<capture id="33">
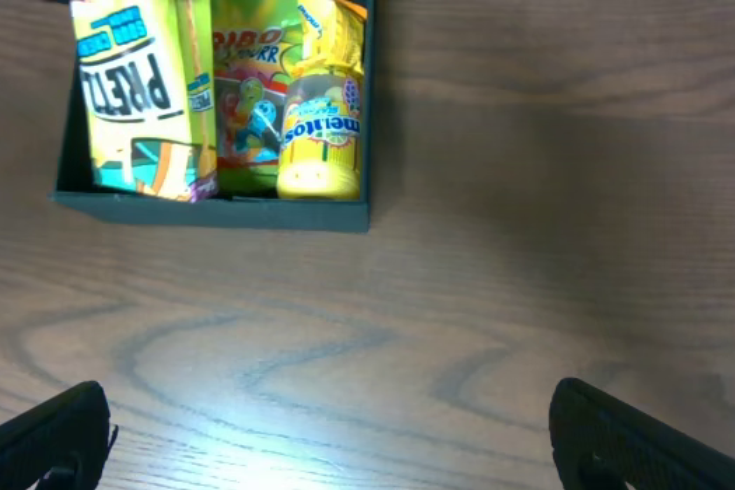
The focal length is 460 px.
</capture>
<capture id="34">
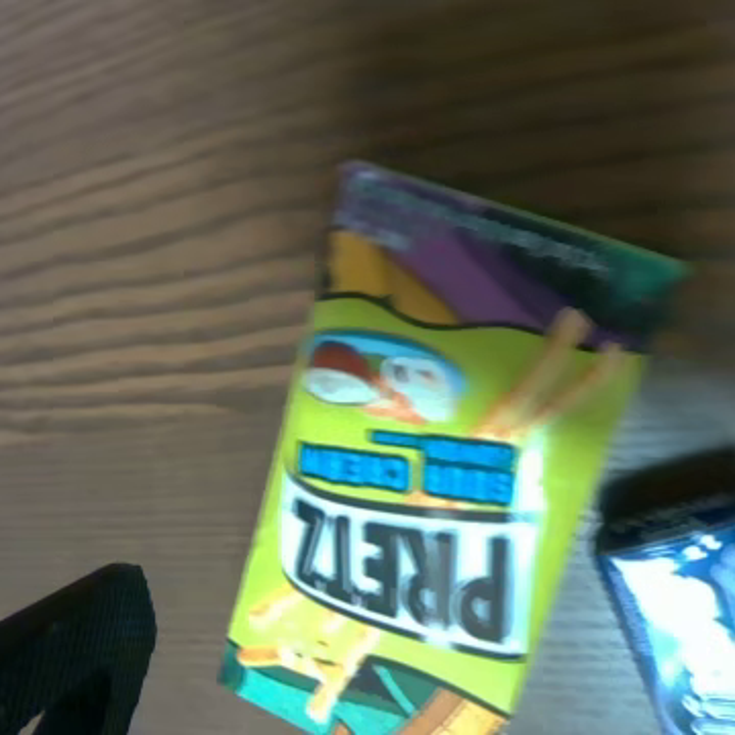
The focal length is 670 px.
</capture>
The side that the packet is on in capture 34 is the right.
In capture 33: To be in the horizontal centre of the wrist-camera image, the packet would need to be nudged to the right.
